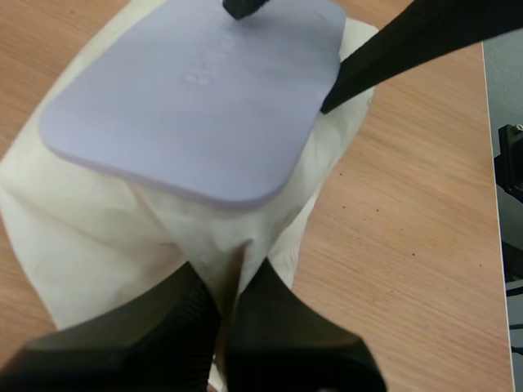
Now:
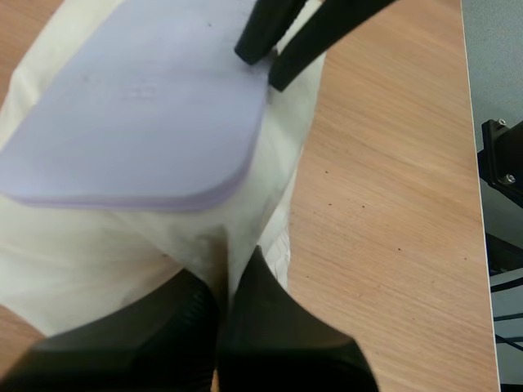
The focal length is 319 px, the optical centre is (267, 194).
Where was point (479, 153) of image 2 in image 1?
[495, 158]
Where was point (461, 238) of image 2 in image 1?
[476, 245]
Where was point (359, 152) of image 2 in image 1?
[373, 155]
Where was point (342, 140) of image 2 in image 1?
[357, 142]
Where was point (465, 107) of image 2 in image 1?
[482, 111]
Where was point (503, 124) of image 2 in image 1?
[521, 129]
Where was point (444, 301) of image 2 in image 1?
[459, 309]
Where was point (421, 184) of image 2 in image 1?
[436, 189]
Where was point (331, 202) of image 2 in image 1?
[345, 205]
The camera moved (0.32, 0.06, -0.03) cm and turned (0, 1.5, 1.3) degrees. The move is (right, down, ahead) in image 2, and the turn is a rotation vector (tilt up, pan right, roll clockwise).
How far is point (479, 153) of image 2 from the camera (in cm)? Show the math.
Match in image 1: (495, 158)
Lens distortion: small
Corrected for the turn = (495, 158) rotated by (0, -1.5, -1.3) degrees = (482, 154)
Disparity in x = 482 - 479 = 3 px, too small to triangulate
Depth by eye ≈ 29.5 cm
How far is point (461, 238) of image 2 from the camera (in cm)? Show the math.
Match in image 1: (476, 245)
Lens distortion: small
Corrected for the turn = (476, 245) rotated by (0, -1.5, -1.3) degrees = (465, 240)
Disparity in x = 465 - 461 = 4 px, too small to triangulate
Depth by eye ≈ 21.9 cm
